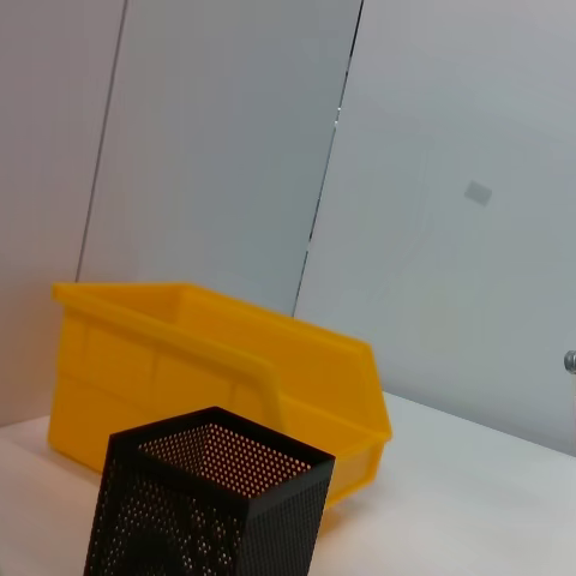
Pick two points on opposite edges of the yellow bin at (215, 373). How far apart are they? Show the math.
Actual size: about 24.2 cm
Edge pixels: (56, 361), (391, 425)
Apparent size = sqrt((391 - 56)^2 + (425 - 361)^2) = 341 px
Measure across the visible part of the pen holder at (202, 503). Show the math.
Actual size: about 9.8 cm
Edge pixels: (99, 492), (327, 492)
Apparent size = 327 - 99 = 228 px
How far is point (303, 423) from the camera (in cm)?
56.3
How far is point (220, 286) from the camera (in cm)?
78.1
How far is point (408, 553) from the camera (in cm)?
50.4
